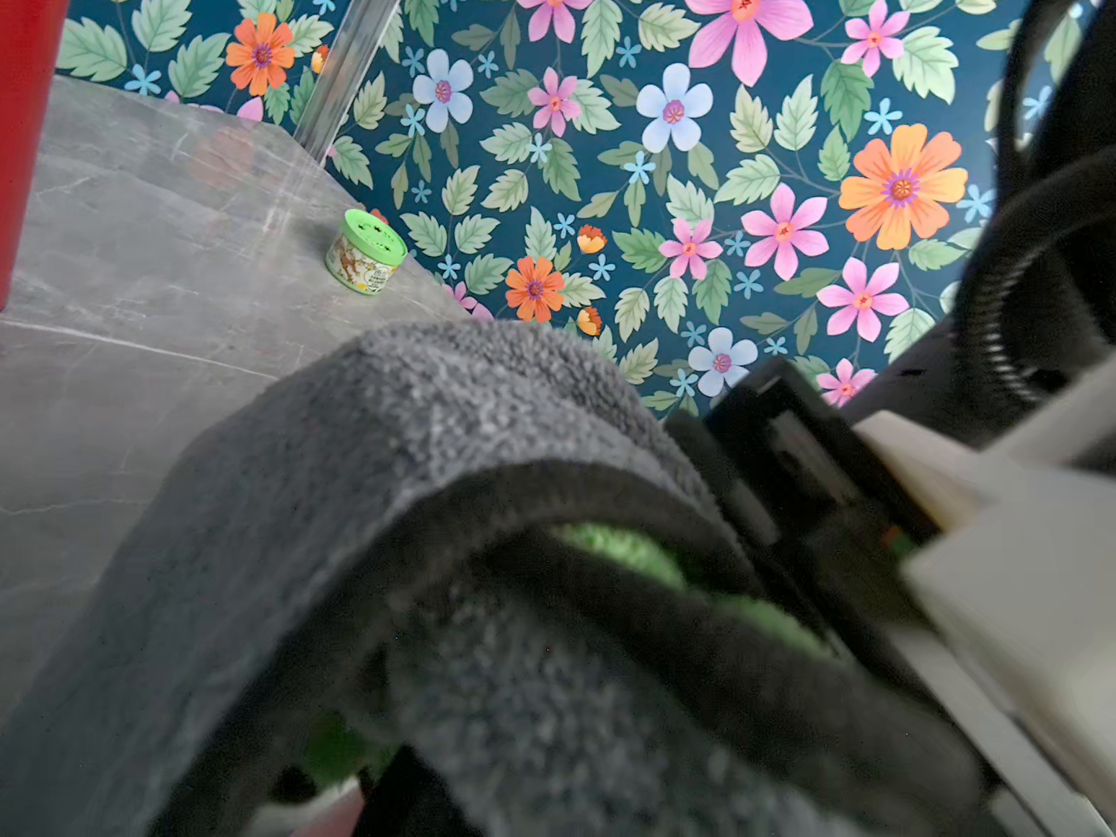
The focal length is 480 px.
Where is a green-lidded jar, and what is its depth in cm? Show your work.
Position in the image: (367, 252)
Edge pixels: (345, 284), (383, 222)
Span in the image = sqrt((383 - 345)^2 + (284 - 222)^2) = 73 px
True span ≈ 7.6 cm
Distance from the camera = focal length * true span / span in the image = 480 * 7.6 / 73 = 50.0 cm
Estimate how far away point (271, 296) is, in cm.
40.7
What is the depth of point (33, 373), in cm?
24.8
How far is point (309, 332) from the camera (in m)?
0.410
